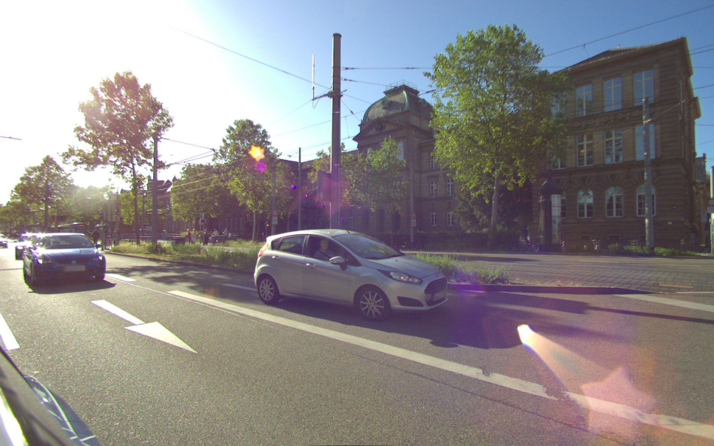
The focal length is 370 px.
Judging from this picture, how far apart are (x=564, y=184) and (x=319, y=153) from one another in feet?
82.6

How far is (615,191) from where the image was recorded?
32.6 metres

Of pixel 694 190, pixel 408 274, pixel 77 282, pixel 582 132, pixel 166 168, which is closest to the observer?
pixel 408 274

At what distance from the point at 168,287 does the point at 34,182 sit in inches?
2357

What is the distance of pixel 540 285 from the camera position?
8.56 m

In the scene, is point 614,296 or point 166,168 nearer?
point 614,296

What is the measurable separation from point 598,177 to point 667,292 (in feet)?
99.6

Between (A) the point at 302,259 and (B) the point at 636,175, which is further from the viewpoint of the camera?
(B) the point at 636,175

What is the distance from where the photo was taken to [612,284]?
8.70m

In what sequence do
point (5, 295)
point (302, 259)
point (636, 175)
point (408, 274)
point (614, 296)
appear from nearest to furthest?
point (408, 274), point (302, 259), point (614, 296), point (5, 295), point (636, 175)

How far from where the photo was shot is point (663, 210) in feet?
98.2

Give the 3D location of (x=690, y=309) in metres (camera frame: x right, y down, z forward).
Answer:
(5.67, 1.43, 6.21)

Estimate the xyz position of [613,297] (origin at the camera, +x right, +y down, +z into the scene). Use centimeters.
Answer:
(520, 147, 737)

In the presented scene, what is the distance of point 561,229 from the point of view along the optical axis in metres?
26.0

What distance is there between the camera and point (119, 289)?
10013mm

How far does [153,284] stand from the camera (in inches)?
418

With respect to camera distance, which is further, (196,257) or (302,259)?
(196,257)

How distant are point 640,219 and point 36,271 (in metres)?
39.1

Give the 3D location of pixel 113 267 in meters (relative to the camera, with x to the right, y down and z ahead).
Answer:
(-10.59, 1.96, 16.56)

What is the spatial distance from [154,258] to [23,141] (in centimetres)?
2115

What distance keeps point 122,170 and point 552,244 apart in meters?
29.6

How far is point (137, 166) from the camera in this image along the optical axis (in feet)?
82.5

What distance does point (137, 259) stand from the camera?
19765 millimetres
